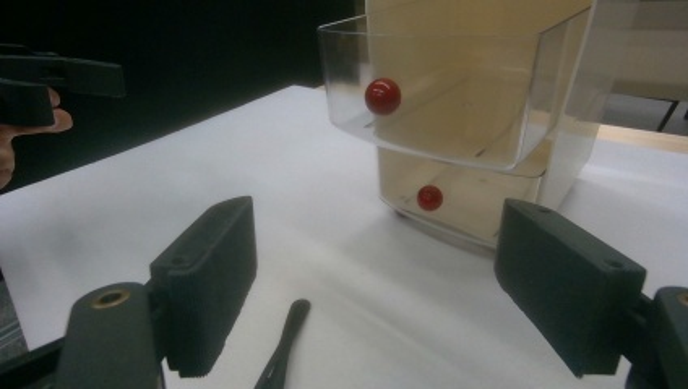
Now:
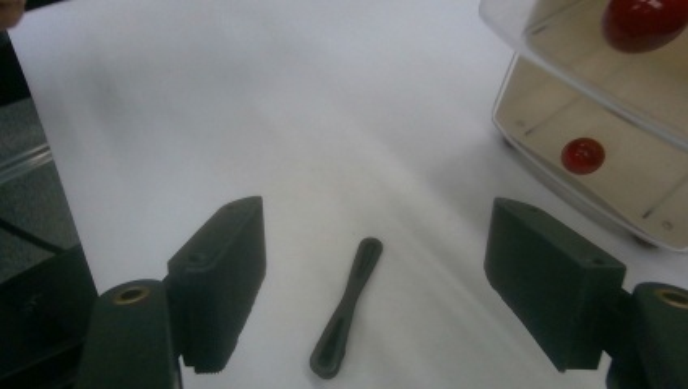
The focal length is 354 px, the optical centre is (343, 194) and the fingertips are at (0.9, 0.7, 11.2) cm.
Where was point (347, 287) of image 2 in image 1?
[282, 339]
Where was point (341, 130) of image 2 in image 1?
[271, 229]
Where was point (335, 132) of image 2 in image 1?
[266, 231]
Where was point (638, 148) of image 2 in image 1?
[469, 190]
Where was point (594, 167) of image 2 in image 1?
[438, 203]
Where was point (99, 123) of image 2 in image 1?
[59, 264]
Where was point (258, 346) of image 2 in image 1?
out of view
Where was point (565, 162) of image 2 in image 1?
[420, 204]
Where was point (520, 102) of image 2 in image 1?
[398, 184]
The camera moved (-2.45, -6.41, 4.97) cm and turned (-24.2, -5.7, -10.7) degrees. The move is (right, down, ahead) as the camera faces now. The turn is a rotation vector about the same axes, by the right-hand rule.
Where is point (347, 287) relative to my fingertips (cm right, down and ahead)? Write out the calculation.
Same point in image 1: (282, 339)
Lens distortion: small
Corrected for the turn = (282, 339) rotated by (24.2, 5.7, 10.7) degrees = (311, 173)
Shift in y = 173 - 287 = -114 px
Pixels from centre = 173 - 194 = -21 px
Depth = (focal length · move down - pixels from centre · move ahead) / shift = (354 · (-6.41) - (-21) · 4.97) / (-114) = (-2269.14 - (-104.37)) / (-114) = -2164.77 / (-114) = 19.0 cm
Right of the camera = (x - centre x) · depth / focal length = (347 - 343) · 19.0 / 354 = 0.2 cm
Down from the camera = (y - centre y) · depth / focal length = (287 - 194) · 19.0 / 354 = 5.0 cm
From the fingertips = (right, down, depth) - fingertips = (0.2, 5.0, 19.0) - (0.9, 0.7, 11.2) = (-0.7, 4.3, 7.8) cm
Would closing now pinch that exact spot? no
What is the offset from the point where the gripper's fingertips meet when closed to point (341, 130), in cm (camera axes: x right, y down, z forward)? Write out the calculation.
Same point in image 1: (271, 229)
Lens distortion: small
Corrected for the turn = (271, 229) rotated by (24.2, 5.7, 10.7) degrees = (313, 65)
Shift in y = 65 - 130 = -65 px
Pixels from centre = 65 - 194 = -129 px
Depth = (focal length · move down - pixels from centre · move ahead) / shift = (354 · (-6.41) - (-129) · 4.97) / (-65) = (-2269.14 - (-641.13)) / (-65) = -1628.01 / (-65) = 25.0 cm
Right of the camera = (x - centre x) · depth / focal length = (341 - 343) · 25.0 / 354 = -0.1 cm
Down from the camera = (y - centre y) · depth / focal length = (130 - 194) · 25.0 / 354 = -4.5 cm
From the fingertips = (right, down, depth) - fingertips = (-0.1, -4.5, 25.0) - (0.9, 0.7, 11.2) = (-1.0, -5.2, 13.8) cm
Would closing now pinch that exact spot? no
